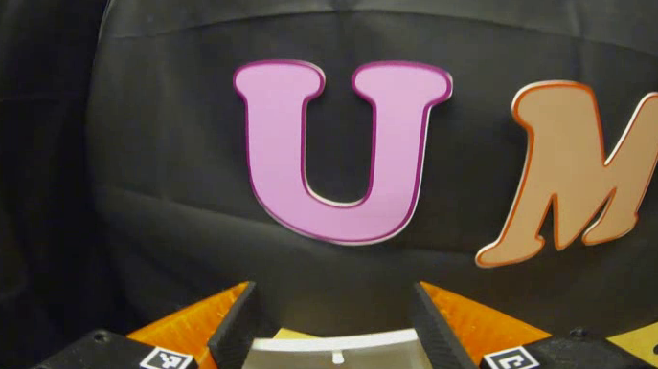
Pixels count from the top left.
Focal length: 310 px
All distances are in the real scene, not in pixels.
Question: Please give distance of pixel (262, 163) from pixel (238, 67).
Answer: 170 mm

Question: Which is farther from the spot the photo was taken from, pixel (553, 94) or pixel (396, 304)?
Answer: Pixel (396, 304)

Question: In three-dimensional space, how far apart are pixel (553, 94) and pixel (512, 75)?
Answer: 65 mm

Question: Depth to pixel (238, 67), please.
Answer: 405 mm

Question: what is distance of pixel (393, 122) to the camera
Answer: 358 mm

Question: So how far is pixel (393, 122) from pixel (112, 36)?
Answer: 636 mm

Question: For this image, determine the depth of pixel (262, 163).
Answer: 445 mm

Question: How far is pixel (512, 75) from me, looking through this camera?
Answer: 294 mm

